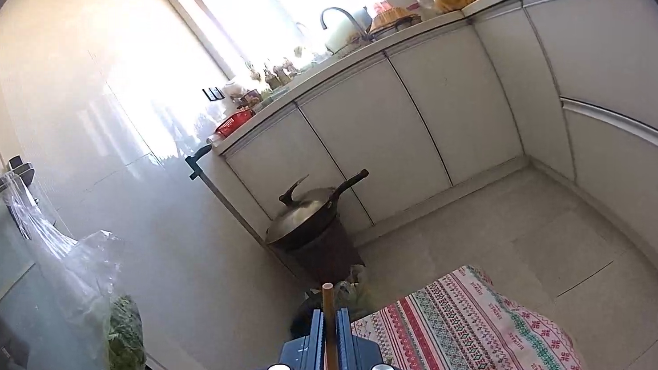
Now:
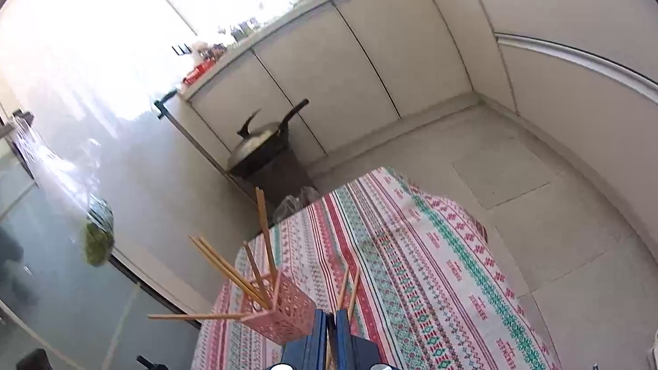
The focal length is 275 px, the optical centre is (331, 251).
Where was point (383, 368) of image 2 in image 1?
on the gripper
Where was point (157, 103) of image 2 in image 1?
[189, 159]
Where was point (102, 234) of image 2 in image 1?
[130, 353]
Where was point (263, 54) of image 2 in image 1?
[307, 108]
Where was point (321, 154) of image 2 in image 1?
[368, 223]
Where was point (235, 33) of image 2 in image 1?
[270, 80]
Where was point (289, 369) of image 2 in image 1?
on the gripper
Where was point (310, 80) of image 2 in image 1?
[359, 141]
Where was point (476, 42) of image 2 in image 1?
[535, 104]
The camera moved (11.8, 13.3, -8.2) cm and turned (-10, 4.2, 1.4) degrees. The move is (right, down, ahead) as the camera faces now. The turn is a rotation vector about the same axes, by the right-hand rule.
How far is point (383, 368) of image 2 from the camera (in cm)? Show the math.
In image 1: it moves with the camera, so can't triangulate
Depth by eye ≈ 7.8 cm
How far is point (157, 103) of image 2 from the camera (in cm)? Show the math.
In image 1: (189, 159)
Lens distortion: too large to triangulate
Depth by eye ≈ 70.9 cm
